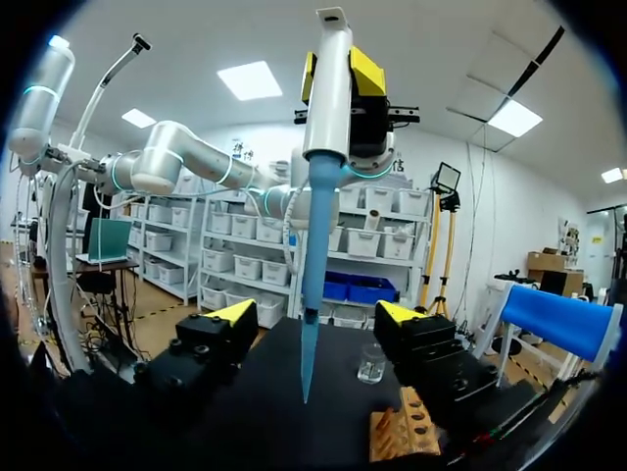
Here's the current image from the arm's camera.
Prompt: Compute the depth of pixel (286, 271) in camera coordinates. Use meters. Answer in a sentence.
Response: The estimated depth of pixel (286, 271) from the camera is 1.97 meters.

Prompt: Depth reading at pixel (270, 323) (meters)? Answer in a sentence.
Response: Along the camera's viewing axis, pixel (270, 323) is 1.88 meters out.

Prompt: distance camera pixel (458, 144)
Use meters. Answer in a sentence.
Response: From the viewpoint of this photo, pixel (458, 144) is 2.18 meters away.

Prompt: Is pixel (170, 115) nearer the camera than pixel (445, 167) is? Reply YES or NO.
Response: NO

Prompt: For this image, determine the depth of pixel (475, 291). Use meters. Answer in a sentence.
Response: Along the camera's viewing axis, pixel (475, 291) is 2.02 meters out.

